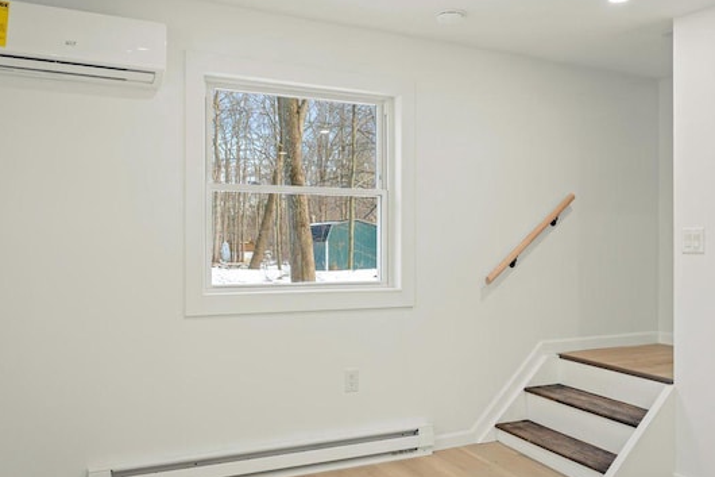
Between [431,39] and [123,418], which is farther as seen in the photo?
[431,39]

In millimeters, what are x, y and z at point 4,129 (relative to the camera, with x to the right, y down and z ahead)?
(-1509, -468, 2728)

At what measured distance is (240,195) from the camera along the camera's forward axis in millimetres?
3319

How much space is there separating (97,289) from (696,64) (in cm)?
303

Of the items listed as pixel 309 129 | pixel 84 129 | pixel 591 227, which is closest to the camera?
pixel 84 129

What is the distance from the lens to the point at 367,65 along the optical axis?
11.4 ft

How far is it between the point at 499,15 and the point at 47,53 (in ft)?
6.97

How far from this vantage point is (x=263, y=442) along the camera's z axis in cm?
321

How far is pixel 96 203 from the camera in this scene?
2882mm

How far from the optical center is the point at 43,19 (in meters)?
2.60

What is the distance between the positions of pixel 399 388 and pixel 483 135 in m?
1.57

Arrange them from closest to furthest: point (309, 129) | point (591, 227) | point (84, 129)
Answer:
point (84, 129) < point (309, 129) < point (591, 227)

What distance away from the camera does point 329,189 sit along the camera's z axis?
3489mm

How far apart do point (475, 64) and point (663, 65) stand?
1.29 metres

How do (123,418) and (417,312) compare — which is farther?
(417,312)

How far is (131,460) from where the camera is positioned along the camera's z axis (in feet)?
9.66

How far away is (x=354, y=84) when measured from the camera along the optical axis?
135 inches

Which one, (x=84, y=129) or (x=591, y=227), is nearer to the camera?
(x=84, y=129)

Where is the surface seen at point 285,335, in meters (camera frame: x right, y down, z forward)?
(-0.37, 0.50, 3.28)

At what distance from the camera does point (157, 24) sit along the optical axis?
280 cm

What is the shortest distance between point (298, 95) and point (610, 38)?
5.84 feet

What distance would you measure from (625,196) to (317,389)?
2514 millimetres

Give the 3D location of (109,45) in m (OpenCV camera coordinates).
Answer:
(-1.06, -0.82, 2.72)
